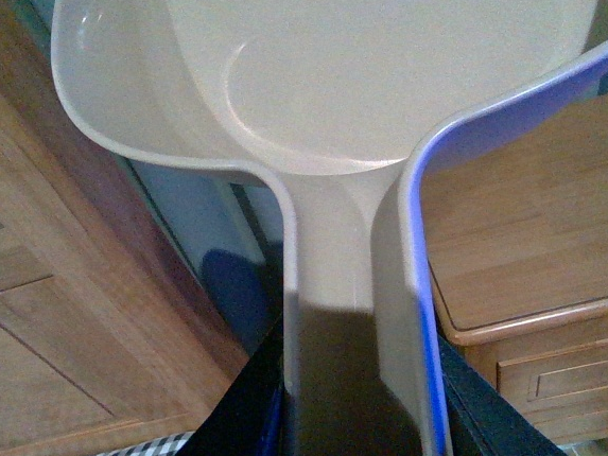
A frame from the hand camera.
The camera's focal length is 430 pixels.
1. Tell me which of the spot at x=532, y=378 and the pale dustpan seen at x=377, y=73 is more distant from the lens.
spot at x=532, y=378
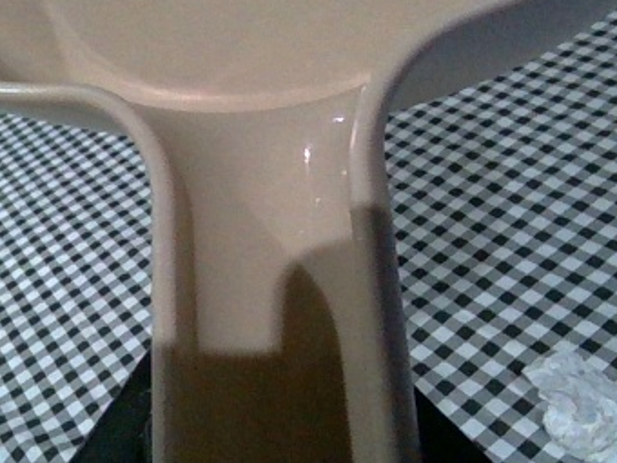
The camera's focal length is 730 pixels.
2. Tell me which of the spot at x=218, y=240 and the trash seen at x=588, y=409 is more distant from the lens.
trash seen at x=588, y=409
